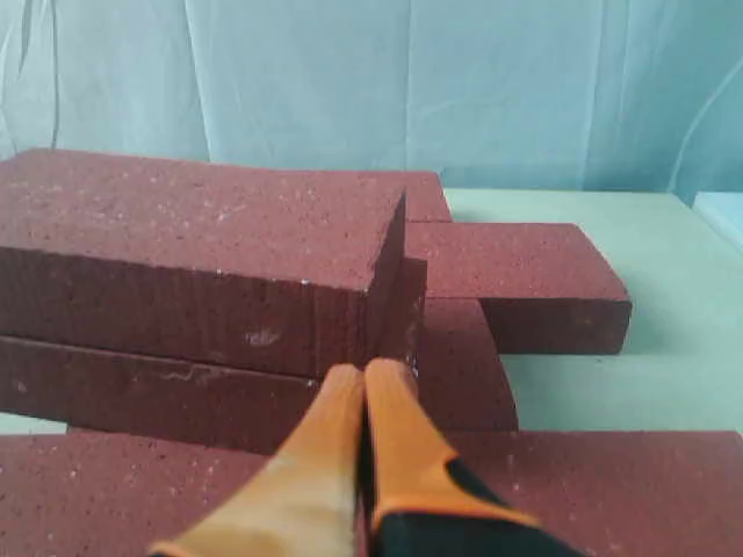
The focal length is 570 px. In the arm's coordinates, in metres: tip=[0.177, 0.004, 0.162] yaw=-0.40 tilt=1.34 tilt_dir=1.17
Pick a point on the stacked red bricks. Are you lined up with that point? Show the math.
Stacked red bricks: at (139, 389)
Going straight down, the gripper lands: below the picture
Offset right in the picture: about -0.107 m
Offset up in the picture: about 0.112 m
Picture right, in the arm's axes = (cos(yaw), sin(yaw)) = (cos(-0.40), sin(-0.40)) = (0.921, -0.389)
Picture up, in the arm's axes = (-sin(yaw), cos(yaw)) = (0.389, 0.921)
Move = offset right * picture right + offset up * picture up = -0.107 * (0.921, -0.389) + 0.112 * (0.389, 0.921) = (-0.055, 0.145) m
Goal = tip + move = (0.177, 0.004) + (-0.055, 0.145) = (0.122, 0.149) m
Distance to move = sqrt((-0.055)^2 + 0.145^2) = 0.155 m
Lined up (within 0.02 m)? 0.155 >= 0.02, so no
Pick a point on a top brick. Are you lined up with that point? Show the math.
Top brick: at (197, 215)
Going straight down, the gripper lands: below the picture
Offset right in the picture: about -0.081 m
Offset up in the picture: about 0.160 m
Picture right, in the arm's axes = (cos(yaw), sin(yaw)) = (cos(-0.40), sin(-0.40)) = (0.921, -0.389)
Picture up, in the arm's axes = (-sin(yaw), cos(yaw)) = (0.389, 0.921)
Move = offset right * picture right + offset up * picture up = -0.081 * (0.921, -0.389) + 0.160 * (0.389, 0.921) = (-0.012, 0.179) m
Goal = tip + move = (0.177, 0.004) + (-0.012, 0.179) = (0.165, 0.183) m
Distance to move = sqrt((-0.012)^2 + 0.179^2) = 0.179 m
Lined up (within 0.02 m)? 0.179 >= 0.02, so no
